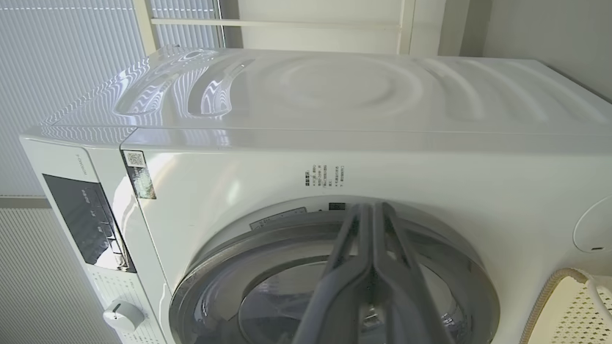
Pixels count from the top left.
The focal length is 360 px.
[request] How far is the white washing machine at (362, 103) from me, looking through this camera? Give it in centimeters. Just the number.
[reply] 48.3
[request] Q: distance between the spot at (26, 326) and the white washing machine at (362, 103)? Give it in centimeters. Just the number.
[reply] 245.9
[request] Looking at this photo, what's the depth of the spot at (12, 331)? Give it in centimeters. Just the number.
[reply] 217.8
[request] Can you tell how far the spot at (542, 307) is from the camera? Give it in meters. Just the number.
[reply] 0.483
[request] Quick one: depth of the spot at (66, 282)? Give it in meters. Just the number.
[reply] 1.908
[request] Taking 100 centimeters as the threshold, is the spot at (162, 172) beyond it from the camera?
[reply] no
